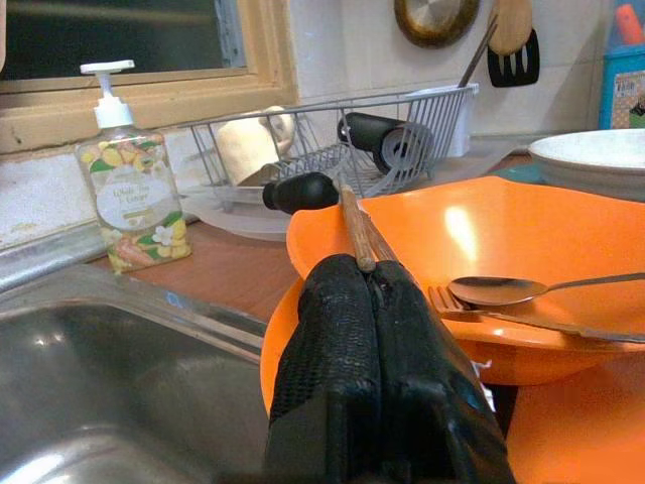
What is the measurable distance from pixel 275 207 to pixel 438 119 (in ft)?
0.90

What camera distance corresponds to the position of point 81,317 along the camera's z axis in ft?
1.06

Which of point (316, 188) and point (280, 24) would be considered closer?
point (316, 188)

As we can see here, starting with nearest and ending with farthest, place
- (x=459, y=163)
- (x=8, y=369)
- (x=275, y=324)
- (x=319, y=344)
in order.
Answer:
(x=319, y=344) < (x=275, y=324) < (x=8, y=369) < (x=459, y=163)

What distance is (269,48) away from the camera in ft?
2.26

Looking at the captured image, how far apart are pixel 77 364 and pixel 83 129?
0.865 feet

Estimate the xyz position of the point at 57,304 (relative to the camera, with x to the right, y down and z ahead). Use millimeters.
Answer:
(-217, 49, 327)

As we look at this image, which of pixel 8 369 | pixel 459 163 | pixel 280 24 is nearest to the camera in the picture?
pixel 8 369

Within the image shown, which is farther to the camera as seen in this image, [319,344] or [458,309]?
[458,309]

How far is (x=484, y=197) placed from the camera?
0.27m

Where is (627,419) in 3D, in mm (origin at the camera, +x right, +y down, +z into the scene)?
(112, 65, 150)

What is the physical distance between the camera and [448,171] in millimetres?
545

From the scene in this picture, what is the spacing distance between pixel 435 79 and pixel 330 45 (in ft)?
0.69

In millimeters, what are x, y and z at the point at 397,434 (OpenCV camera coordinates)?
(11, 29, 61)

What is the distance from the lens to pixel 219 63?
2.208 ft

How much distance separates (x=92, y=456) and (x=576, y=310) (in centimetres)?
39.3

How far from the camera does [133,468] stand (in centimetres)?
34.3

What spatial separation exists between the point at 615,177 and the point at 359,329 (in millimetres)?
270

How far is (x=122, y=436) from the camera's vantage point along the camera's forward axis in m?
0.35

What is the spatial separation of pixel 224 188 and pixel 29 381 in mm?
272

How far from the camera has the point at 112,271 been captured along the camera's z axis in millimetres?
389

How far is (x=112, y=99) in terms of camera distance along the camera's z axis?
35.7 centimetres

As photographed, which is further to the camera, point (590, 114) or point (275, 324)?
point (590, 114)
